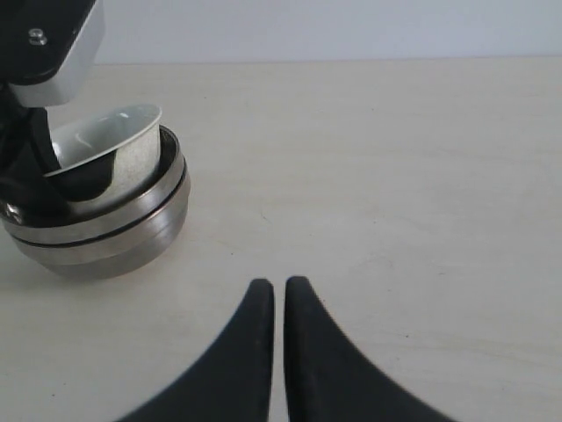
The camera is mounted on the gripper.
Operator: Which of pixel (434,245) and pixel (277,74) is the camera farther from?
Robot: pixel (277,74)
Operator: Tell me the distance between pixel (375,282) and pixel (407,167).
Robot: approx. 15.2 cm
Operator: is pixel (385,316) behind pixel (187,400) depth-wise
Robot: yes
